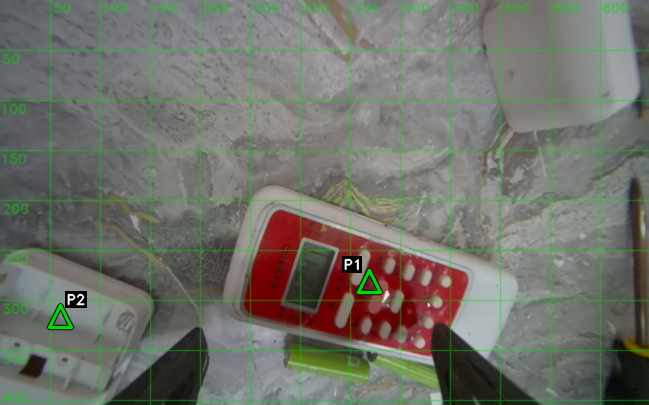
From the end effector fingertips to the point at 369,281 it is 3.2 cm.
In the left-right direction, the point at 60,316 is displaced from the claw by 10.5 cm to the left.
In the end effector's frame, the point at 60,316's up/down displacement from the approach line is 0.9 cm up.
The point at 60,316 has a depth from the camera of 9.3 cm.
